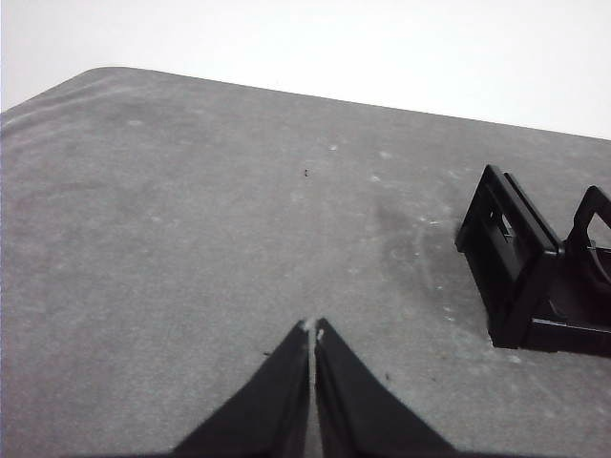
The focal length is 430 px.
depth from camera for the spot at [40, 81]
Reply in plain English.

Roughly 713 mm.

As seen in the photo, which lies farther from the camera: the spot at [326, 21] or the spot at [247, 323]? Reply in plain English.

The spot at [326, 21] is further.

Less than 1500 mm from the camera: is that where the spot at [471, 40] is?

yes

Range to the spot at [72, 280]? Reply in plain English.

About 288 mm.

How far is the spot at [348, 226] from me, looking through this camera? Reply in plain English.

Roughly 387 mm.

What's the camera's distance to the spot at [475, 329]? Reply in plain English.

Roughly 299 mm.

